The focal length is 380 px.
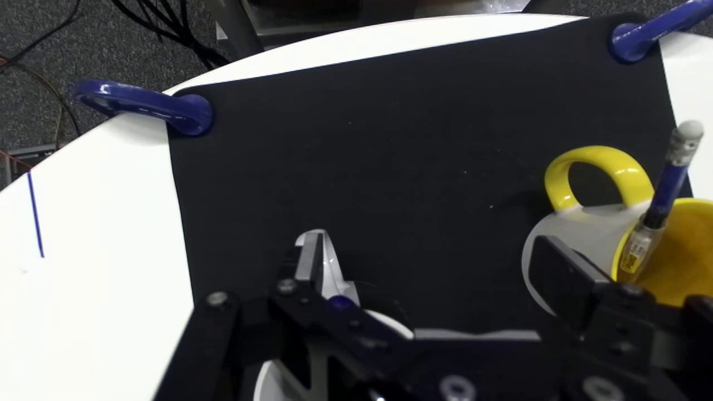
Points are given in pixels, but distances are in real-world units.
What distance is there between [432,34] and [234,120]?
16.2cm

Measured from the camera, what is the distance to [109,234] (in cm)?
27.6

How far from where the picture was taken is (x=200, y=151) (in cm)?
27.9

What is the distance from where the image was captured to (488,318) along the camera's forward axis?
0.893 feet

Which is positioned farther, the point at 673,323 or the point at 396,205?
the point at 396,205

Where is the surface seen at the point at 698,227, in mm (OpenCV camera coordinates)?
(186, 15, 204)

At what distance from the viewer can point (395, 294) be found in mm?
273

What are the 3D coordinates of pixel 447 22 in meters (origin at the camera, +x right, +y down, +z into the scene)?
(0.073, -0.134, 0.288)

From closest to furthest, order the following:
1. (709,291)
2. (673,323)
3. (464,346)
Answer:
(464,346), (673,323), (709,291)

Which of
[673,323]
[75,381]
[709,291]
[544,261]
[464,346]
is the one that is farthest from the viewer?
[75,381]

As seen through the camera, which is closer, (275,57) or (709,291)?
(709,291)

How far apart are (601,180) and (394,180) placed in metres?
0.151

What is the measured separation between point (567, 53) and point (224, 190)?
0.275m

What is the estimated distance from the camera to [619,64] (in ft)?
0.934

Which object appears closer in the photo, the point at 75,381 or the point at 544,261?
the point at 544,261

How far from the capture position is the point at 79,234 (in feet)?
0.907

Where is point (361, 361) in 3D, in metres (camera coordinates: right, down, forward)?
(0.002, 0.034, 0.079)

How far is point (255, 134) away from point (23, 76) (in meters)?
1.133

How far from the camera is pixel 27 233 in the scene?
0.277 meters

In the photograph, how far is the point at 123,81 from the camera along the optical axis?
1024 millimetres

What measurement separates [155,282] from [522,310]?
264 mm

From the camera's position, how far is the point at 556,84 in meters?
0.284

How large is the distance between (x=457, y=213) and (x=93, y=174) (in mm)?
267
